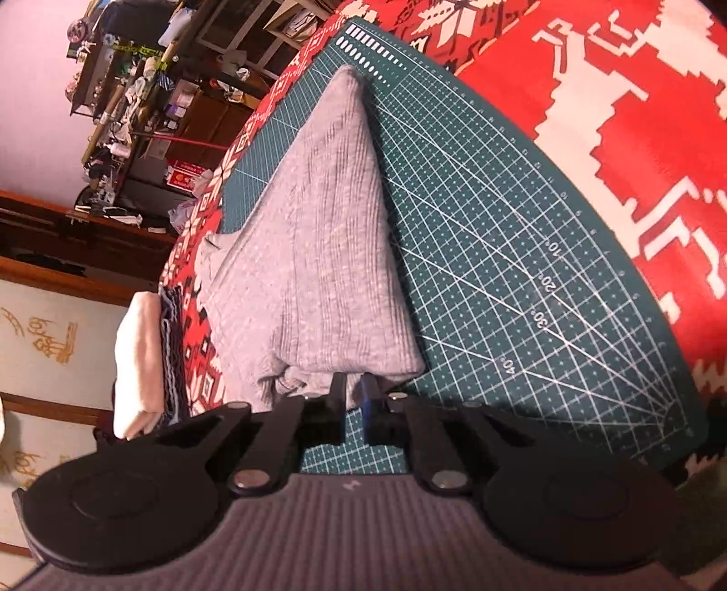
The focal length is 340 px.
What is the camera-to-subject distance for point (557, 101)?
13.1 cm

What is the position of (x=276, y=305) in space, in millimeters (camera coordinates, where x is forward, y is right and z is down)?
(223, -51, 2)

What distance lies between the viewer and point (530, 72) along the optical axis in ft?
0.47

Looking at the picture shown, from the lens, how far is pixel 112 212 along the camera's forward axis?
175.6cm

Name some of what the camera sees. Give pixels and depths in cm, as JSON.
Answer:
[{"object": "grey sweater", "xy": [317, 254], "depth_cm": 19.9}, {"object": "cutting mat", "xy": [522, 254], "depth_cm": 13.9}]

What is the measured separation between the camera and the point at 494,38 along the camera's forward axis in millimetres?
164

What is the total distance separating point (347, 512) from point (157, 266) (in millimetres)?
2821

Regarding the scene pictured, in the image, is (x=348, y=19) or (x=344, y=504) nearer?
(x=344, y=504)

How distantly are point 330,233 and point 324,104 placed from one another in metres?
0.12

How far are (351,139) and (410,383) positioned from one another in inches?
6.28

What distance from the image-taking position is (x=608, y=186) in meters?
0.11

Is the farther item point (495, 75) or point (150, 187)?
point (150, 187)

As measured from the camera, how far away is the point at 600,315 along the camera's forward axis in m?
0.11

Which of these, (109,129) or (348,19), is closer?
(348,19)

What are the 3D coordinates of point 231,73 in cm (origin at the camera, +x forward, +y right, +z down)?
(137.2, -62.6, -117.2)

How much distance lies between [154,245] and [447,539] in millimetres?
2597

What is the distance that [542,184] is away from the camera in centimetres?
13.5

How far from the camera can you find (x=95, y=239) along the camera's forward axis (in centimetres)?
197.9
